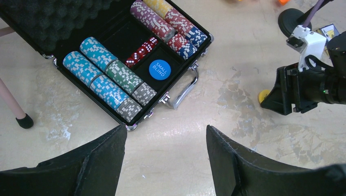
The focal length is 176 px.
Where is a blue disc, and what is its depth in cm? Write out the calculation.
Location: (159, 69)
Edges: (149, 69), (171, 69)
Size in the image = 171 - 149 = 22 px
True size: about 5.0 cm
Depth = focal length * true size / size in the image = 176 * 5.0 / 22 = 40.0 cm
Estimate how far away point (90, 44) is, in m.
0.344
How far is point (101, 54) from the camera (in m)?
0.344
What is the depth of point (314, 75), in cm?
31.6
